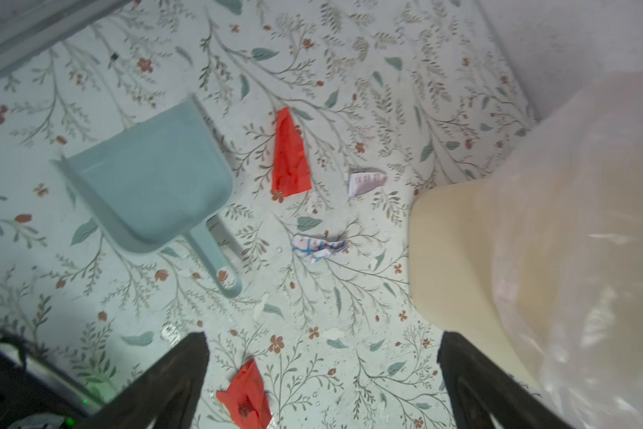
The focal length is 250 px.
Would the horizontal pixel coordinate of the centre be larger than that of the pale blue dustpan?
yes

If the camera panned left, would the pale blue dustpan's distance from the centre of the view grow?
no

